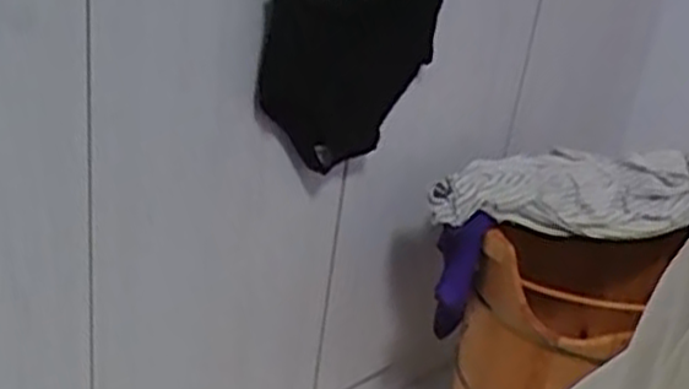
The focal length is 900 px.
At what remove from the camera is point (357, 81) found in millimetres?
1075

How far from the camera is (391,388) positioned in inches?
64.41

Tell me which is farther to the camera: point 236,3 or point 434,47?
point 434,47

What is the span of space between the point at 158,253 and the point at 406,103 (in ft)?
1.217

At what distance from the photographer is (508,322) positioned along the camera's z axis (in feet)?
3.994

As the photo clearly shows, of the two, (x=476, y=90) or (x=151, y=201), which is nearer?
(x=151, y=201)

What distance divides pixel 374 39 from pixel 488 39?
0.260 metres

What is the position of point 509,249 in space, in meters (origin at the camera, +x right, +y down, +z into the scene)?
(0.212, 0.071, 1.154)

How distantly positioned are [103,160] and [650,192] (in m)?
0.754

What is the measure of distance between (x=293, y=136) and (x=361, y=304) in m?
0.430

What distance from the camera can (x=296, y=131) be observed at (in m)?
1.040

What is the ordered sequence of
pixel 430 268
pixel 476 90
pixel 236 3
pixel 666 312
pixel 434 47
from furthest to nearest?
pixel 430 268 > pixel 476 90 > pixel 434 47 > pixel 236 3 > pixel 666 312

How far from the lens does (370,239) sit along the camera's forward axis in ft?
4.267

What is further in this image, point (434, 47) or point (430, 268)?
point (430, 268)

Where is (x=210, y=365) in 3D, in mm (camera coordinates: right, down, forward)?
(-194, 246, 1310)

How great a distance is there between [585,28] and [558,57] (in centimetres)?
6.9

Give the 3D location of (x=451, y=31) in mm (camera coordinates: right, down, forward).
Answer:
(139, -211, 1166)

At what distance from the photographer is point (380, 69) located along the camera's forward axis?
1.099 meters

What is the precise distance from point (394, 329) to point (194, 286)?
43.9cm

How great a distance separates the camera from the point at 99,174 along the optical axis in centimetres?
84.4

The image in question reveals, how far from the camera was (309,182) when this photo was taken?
1.121 meters

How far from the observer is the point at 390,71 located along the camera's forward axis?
1.121 m

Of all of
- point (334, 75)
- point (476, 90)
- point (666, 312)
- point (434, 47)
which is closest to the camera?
point (666, 312)
